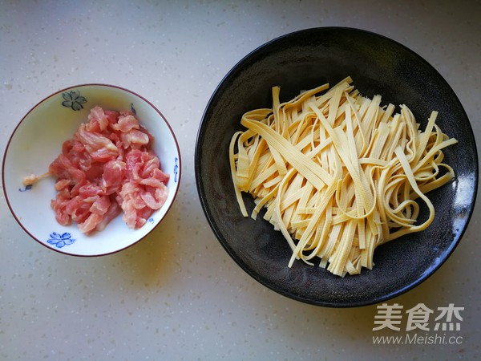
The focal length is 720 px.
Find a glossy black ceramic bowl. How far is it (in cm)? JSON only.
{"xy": [370, 80], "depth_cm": 52.0}
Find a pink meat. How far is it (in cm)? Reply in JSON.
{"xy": [108, 174], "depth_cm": 49.8}
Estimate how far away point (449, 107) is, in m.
0.497
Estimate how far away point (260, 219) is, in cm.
51.5
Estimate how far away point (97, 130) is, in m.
0.505
